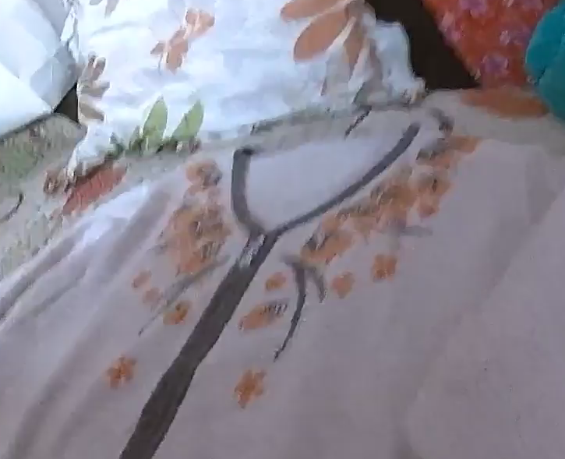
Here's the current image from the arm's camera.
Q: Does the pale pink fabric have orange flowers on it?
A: Yes, there are orange flowers on the pale pink fabric.
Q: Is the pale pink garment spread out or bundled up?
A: It is spread out, with its front facing up.
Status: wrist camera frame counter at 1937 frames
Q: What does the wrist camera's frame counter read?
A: 1937 frames
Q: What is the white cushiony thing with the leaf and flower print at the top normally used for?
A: Resting your head on
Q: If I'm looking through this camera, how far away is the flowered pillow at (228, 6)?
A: It's 485 millimeters away.
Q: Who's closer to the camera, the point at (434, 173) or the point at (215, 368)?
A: The point at (215, 368), I think.
